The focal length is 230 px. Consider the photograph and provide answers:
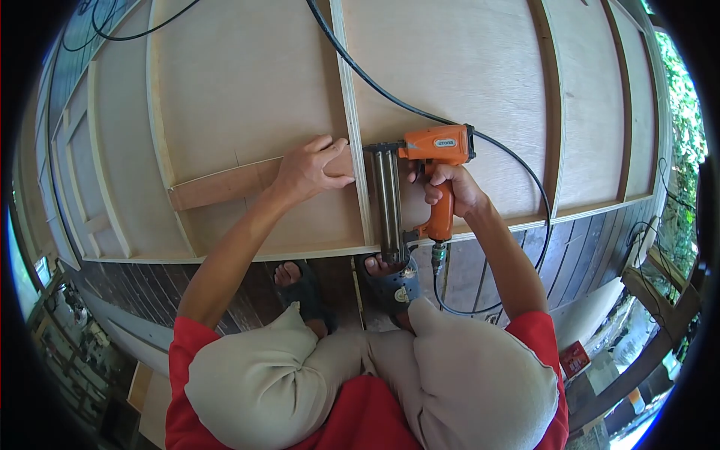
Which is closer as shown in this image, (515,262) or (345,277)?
(515,262)

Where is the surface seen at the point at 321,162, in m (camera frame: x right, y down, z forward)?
(-0.059, -0.076, 0.326)

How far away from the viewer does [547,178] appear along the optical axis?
393 mm

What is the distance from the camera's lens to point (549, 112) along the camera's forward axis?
33.0 cm

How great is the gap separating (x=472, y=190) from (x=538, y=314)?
0.22 m

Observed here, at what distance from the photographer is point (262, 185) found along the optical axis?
382 millimetres

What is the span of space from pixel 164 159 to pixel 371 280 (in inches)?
21.45

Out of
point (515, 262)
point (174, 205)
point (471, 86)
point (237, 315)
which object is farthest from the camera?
point (237, 315)

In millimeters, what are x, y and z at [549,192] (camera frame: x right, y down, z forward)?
(432, -53, 402)

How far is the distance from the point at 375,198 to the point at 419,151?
106mm

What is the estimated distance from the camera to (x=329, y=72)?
331 mm

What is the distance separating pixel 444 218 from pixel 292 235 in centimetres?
29.1

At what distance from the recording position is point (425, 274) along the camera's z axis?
0.52 m

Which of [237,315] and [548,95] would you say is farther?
[237,315]

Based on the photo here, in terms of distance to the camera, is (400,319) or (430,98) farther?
(400,319)

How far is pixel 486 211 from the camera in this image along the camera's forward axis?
331 millimetres

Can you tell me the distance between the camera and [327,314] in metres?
0.52

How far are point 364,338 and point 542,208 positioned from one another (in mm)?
494

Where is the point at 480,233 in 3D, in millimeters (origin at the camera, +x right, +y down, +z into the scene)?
(194, 30, 346)

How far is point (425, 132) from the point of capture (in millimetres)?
322

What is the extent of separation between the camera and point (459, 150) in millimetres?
319

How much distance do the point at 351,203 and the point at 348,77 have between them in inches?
9.03

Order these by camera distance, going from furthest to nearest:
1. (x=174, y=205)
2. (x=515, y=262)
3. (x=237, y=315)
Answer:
(x=237, y=315) > (x=174, y=205) > (x=515, y=262)
